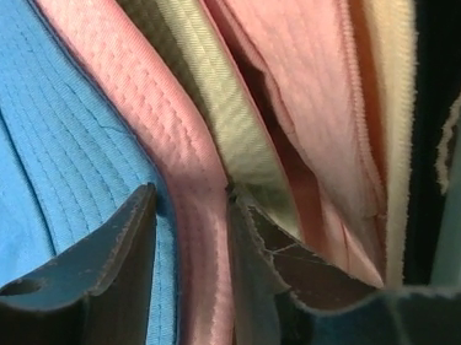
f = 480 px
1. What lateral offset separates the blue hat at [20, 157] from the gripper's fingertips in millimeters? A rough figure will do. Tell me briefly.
Approximately 63 millimetres left.
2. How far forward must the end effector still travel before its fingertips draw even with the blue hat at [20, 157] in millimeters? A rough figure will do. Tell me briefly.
26 millimetres or so.
